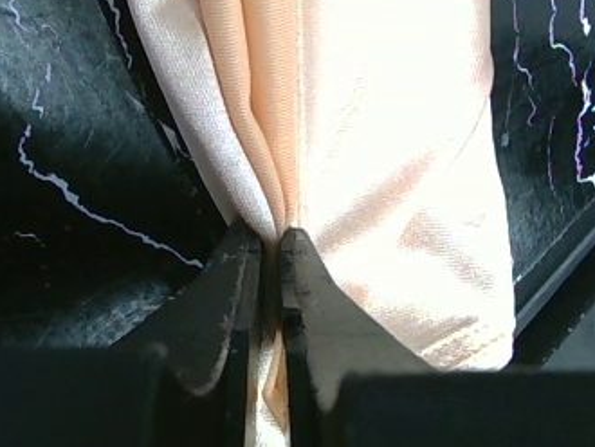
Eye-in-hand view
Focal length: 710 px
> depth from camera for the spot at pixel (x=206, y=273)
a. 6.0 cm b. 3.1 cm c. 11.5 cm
c
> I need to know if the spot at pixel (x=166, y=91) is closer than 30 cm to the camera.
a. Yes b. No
a
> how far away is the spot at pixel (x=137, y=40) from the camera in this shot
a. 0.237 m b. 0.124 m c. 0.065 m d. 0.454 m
b
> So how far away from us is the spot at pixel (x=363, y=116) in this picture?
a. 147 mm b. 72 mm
a
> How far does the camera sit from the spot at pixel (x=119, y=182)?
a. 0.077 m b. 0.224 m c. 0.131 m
c
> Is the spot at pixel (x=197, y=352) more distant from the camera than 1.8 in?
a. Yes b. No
a
